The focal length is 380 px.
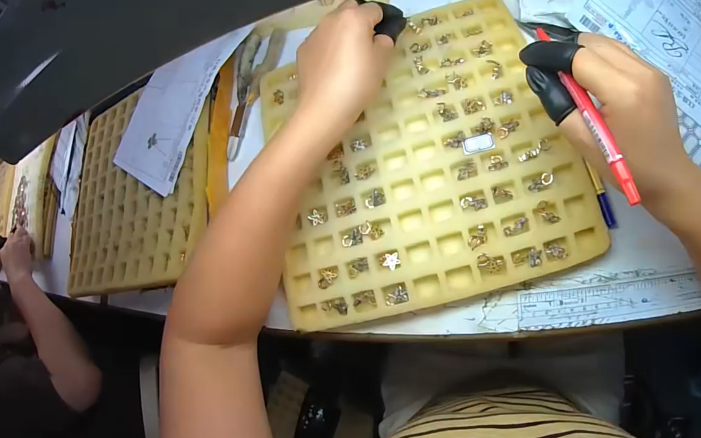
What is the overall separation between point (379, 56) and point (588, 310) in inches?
9.85

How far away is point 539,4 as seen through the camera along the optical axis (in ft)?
0.925

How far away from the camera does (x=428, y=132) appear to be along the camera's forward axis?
11.91 inches

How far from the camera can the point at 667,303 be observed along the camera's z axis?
0.696 ft

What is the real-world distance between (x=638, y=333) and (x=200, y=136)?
805 millimetres

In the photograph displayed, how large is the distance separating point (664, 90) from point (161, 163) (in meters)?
0.439

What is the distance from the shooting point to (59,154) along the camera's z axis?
51.1 centimetres

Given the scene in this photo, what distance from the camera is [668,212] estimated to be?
0.552 feet

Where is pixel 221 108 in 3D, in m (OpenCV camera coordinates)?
(-0.142, -0.116, 0.388)

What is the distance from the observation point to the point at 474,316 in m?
0.273

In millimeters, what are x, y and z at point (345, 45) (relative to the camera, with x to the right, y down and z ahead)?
(-6, -121, 250)

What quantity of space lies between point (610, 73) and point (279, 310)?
299 mm

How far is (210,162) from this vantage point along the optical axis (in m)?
0.359

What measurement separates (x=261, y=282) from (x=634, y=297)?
0.279 metres

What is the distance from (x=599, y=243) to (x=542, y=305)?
0.064m

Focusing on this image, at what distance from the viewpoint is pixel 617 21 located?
0.817 feet

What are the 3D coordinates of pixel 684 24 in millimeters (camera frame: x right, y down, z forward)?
(302, -181, 217)

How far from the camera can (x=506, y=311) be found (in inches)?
10.38
